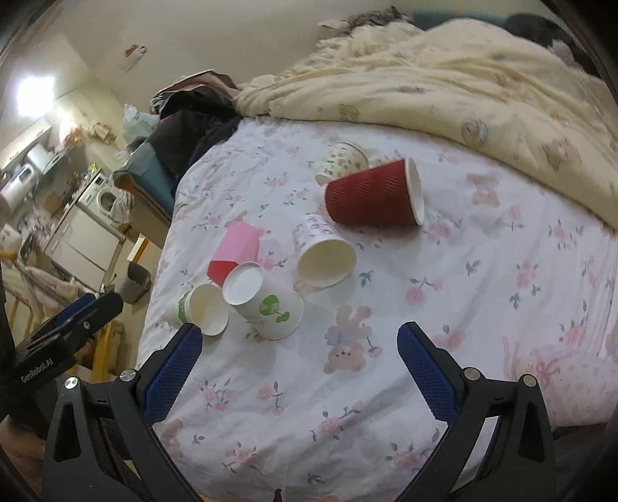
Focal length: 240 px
How far is it from the flower-print cup at (273, 307) over to the white cup at (346, 159)? [cm] Return JSON.
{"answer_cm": 24.5}
What is the longest dimension of the flower-print cup at (273, 307)? [cm] Return JSON.
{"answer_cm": 10.0}
What's the grasp width for the flower-print cup at (273, 307)? [cm] Return JSON.
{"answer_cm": 5.2}
nearer the camera? the white cup at (346, 159) or the flower-print cup at (273, 307)
Return JSON.
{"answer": "flower-print cup"}
